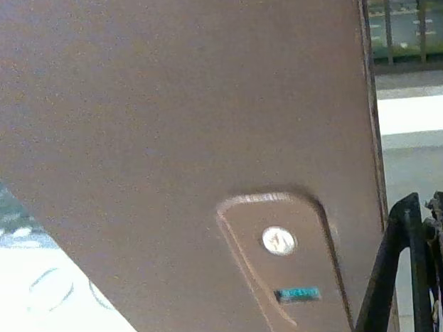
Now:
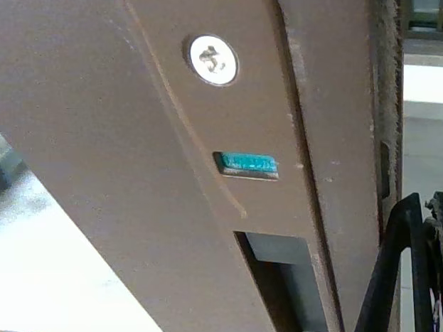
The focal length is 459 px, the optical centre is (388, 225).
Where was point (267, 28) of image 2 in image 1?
moved
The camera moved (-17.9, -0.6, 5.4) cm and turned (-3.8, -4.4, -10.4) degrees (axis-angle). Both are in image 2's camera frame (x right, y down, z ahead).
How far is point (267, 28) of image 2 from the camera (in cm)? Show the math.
In image 1: it moved, so can't triangulate
Estimated depth ≈ 15.2 cm
